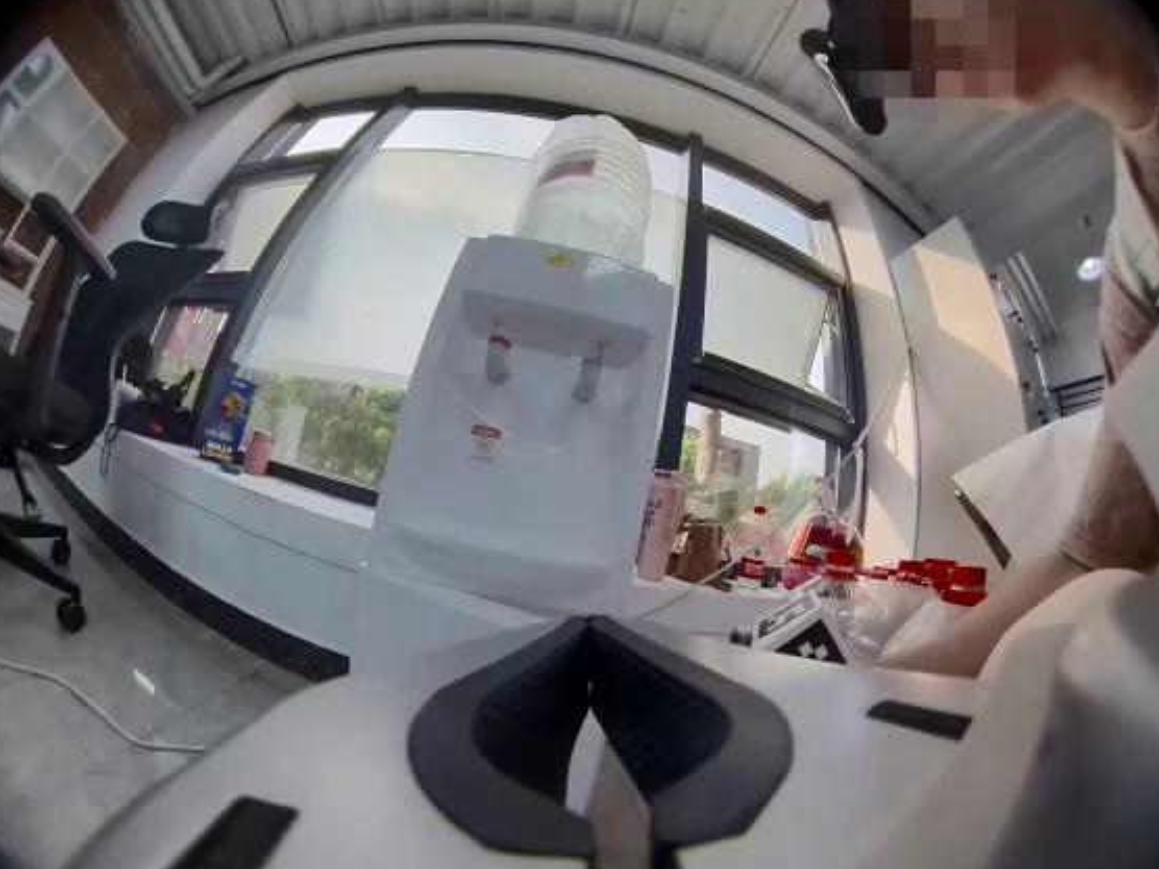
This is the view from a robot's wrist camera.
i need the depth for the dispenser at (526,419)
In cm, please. 37.2 cm
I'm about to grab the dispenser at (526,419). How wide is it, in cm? 30.0 cm
